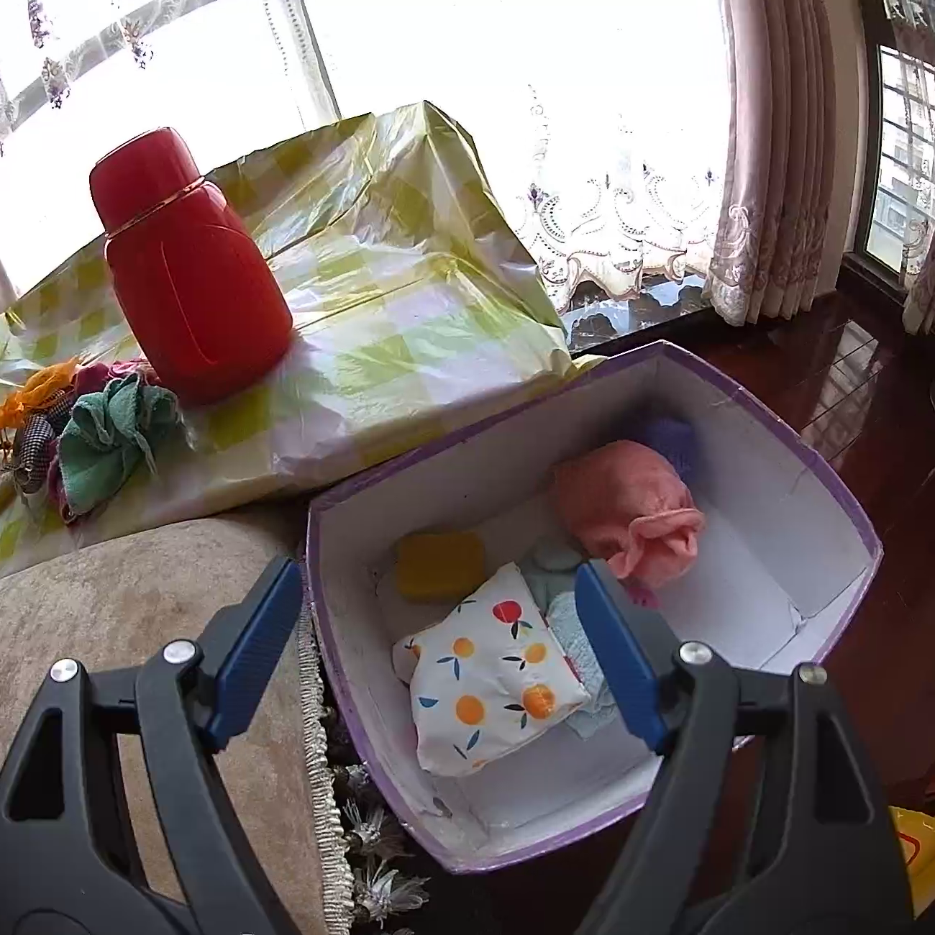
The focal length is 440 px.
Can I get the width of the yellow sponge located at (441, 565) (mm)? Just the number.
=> 70
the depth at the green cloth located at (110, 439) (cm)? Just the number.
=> 27.4
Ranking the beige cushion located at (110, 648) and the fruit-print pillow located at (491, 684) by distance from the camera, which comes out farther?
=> fruit-print pillow
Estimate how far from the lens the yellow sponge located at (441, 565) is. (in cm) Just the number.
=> 32.8
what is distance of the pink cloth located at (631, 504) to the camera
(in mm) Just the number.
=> 283
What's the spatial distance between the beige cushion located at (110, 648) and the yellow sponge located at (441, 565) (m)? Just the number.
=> 0.237
